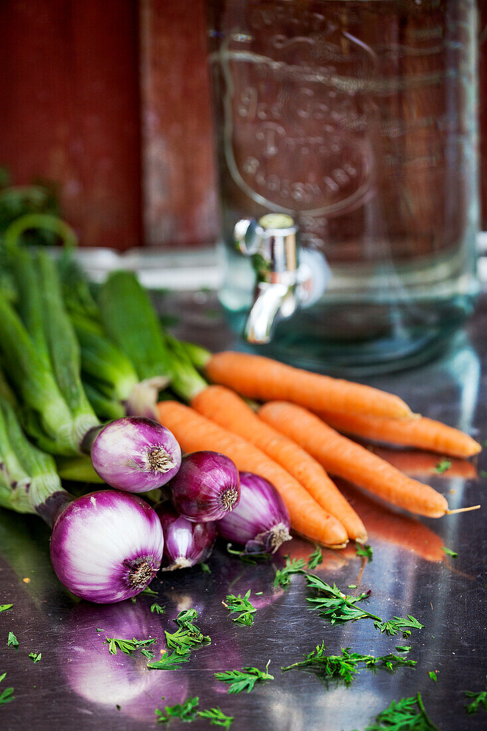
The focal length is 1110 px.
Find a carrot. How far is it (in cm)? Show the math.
Location: (299, 386)
Opposite edges: (207, 365), (410, 411)
Apparent span = √((410 − 207)² + (411 − 365)²) = 208 px
Real span ≈ 13.4 cm
Depth = focal length × real span ÷ apparent span = 1110 × 13.4 ÷ 208 = 71.5 cm
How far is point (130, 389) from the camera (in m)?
0.697
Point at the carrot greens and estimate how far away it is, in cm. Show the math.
Location: (345, 664)
Opposite edges: (281, 669), (415, 663)
Apparent span = √((415 − 281)² + (669 − 663)²) = 134 px
Real span ≈ 6.0 cm
Depth = focal length × real span ÷ apparent span = 1110 × 6.0 ÷ 134 = 49.7 cm
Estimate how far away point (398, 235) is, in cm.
73.7
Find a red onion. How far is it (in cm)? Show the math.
Location: (106, 545)
Opposite edges: (58, 577), (155, 514)
Apparent span = √((155 − 58)² + (577 − 514)²) = 116 px
Real span ≈ 5.5 cm
Depth = focal length × real span ÷ apparent span = 1110 × 5.5 ÷ 116 = 52.6 cm
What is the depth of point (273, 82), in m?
0.715
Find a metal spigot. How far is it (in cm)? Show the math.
Location: (272, 272)
Opposite edges: (270, 213), (270, 339)
Apparent span = 339 − 213 = 126 px
Real span ≈ 7.8 cm
Depth = focal length × real span ÷ apparent span = 1110 × 7.8 ÷ 126 = 68.7 cm
